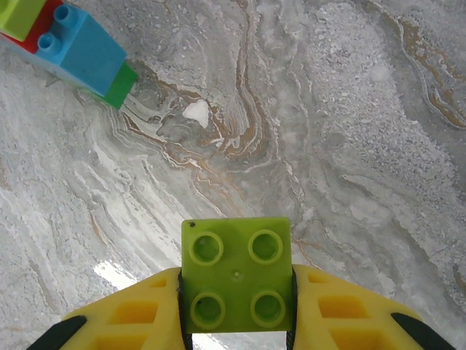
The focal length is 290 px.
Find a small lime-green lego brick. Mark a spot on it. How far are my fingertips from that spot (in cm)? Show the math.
Where the fingertips would meet: at (237, 283), depth ≈ 9.3 cm
Small lime-green lego brick: at (237, 269), depth ≈ 8.0 cm
Ahead = object depth - fingertip depth = 8.0 - 9.3 = -1.3 cm
Right of the fingertips ≈ 0.0 cm
Down from the fingertips ≈ -0.9 cm
Total distance = √(ahead² + right² + down²) = √((-1.3)² + 0.0² + (-0.9)²) = 1.6 cm
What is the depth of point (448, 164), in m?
0.17
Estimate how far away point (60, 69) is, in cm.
14.9
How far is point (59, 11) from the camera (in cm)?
14.0
